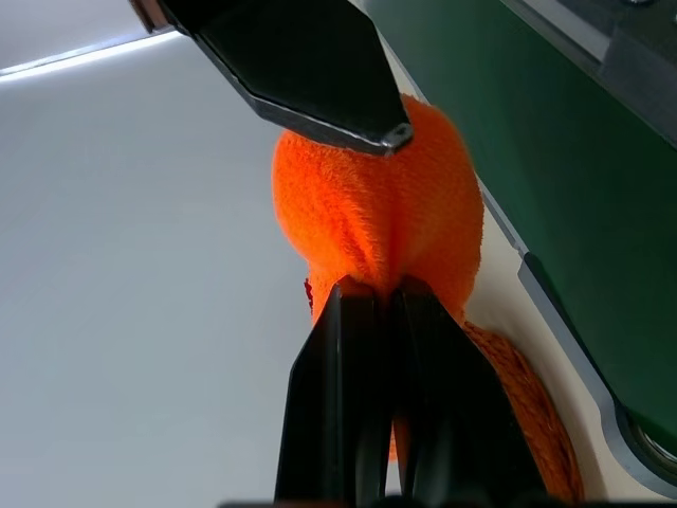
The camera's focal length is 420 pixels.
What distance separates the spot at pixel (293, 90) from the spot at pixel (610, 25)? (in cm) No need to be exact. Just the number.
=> 9
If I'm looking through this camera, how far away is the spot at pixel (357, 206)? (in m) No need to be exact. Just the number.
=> 0.09
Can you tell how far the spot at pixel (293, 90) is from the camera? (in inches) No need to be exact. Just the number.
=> 3
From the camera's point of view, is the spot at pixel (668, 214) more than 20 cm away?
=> nope
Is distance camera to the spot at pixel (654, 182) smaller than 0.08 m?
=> nope
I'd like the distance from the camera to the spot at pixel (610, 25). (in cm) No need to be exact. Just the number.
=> 11
